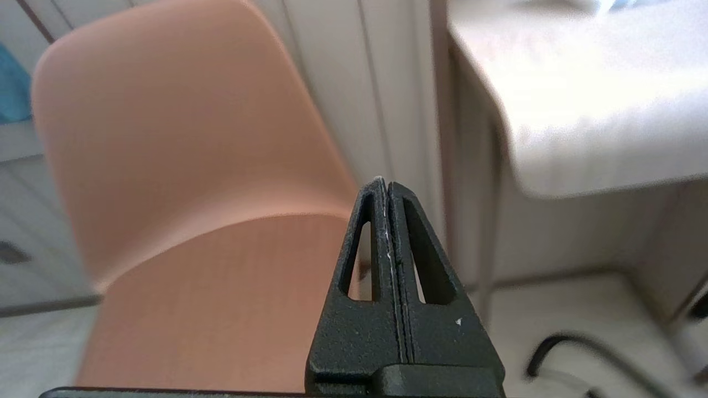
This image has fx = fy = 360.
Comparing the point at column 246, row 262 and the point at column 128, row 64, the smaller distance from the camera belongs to the point at column 128, row 64.
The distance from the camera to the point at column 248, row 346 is 19.4 inches.
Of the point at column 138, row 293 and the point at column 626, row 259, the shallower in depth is the point at column 138, row 293.
